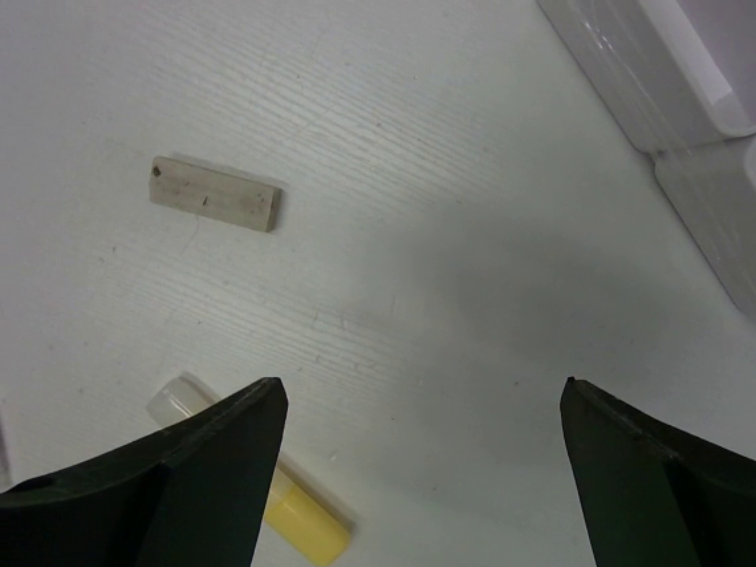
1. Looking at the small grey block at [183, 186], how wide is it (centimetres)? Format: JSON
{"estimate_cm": 2.1}
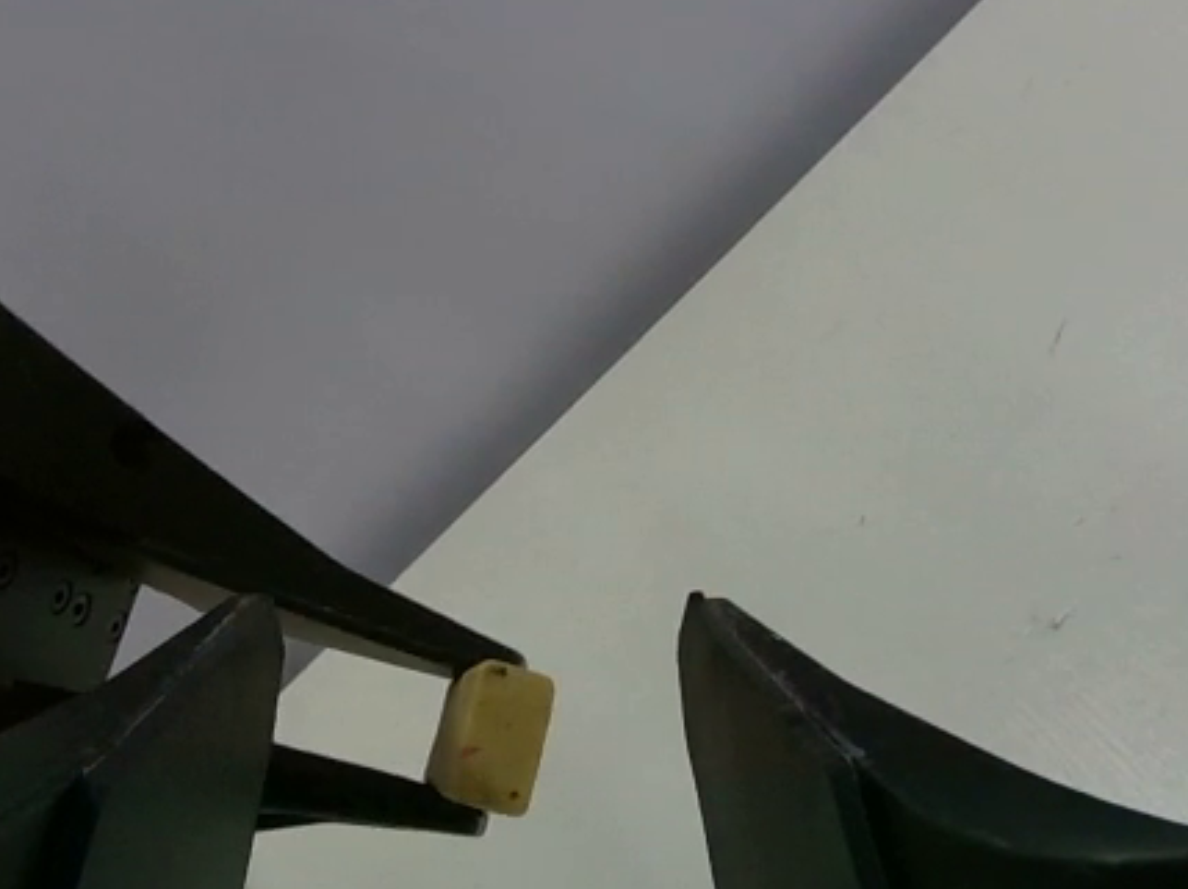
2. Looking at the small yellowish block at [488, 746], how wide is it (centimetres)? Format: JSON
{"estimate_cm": 1.7}
